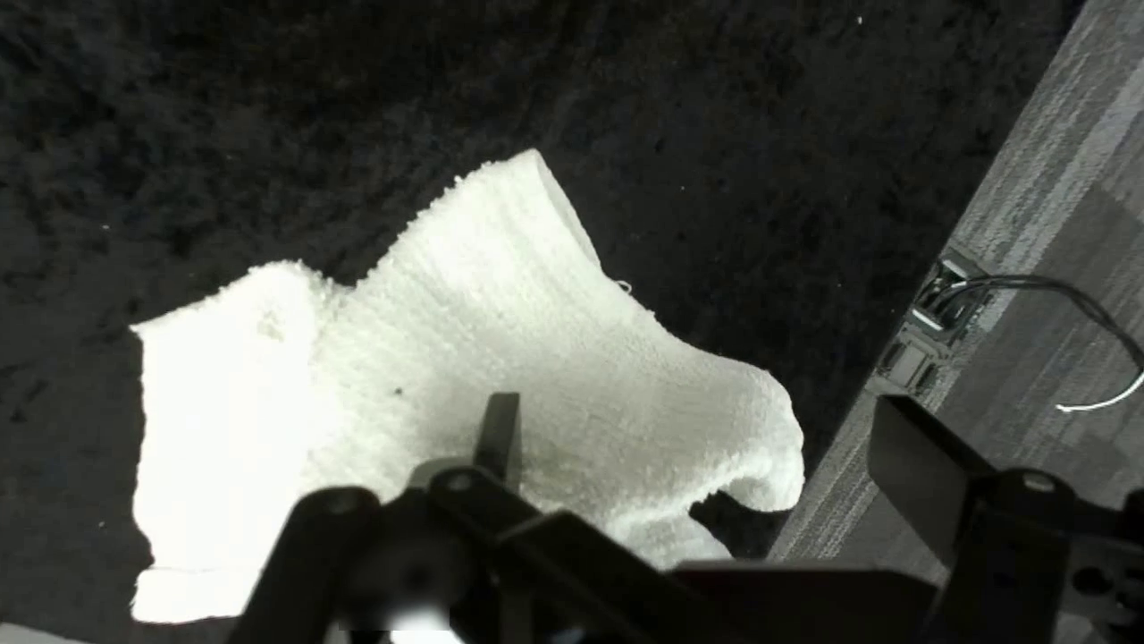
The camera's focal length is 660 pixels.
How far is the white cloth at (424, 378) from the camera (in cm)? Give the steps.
Real span ≈ 17.4 cm
Opposite edges: (143, 412), (693, 347)
Apparent span = √((693 − 143)² + (412 − 347)²) = 554 px
Distance = focal length × real span / apparent span = 660 × 17.4 / 554 = 20.7 cm
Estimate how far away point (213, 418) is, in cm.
19.9
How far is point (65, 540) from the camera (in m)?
0.21
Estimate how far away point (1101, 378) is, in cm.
140.0
